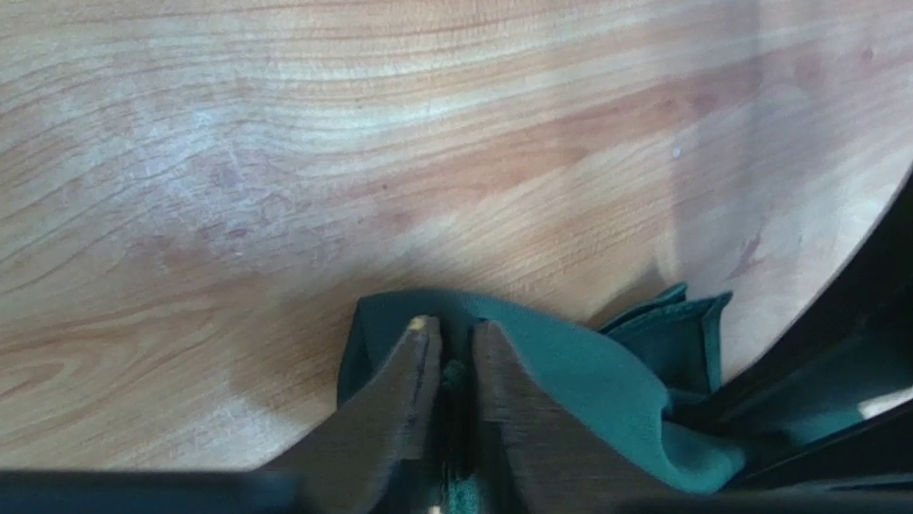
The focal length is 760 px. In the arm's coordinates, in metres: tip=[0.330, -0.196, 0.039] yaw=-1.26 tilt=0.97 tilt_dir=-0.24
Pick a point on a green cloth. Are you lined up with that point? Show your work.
Green cloth: pixel (622, 370)
Going straight down, the gripper lands at: (381, 319)
Error right in the image: about 0.060 m
Error up in the image: about -0.016 m
Image right, in the arm's axes = (cos(yaw), sin(yaw)) = (cos(-1.26), sin(-1.26)) = (0.306, -0.952)
Image up, in the arm's axes = (-sin(yaw), cos(yaw)) = (0.952, 0.306)
Move = error right * image right + error up * image up = 0.060 * (0.306, -0.952) + (-0.016) * (0.952, 0.306) = (0.003, -0.062) m
New position = tip + move = (0.330, -0.196) + (0.003, -0.062) = (0.333, -0.258) m
Distance to move = sqrt(0.003^2 + (-0.062)^2) = 0.062 m
Lined up (within 0.02 m)? 0.062 >= 0.02, so no
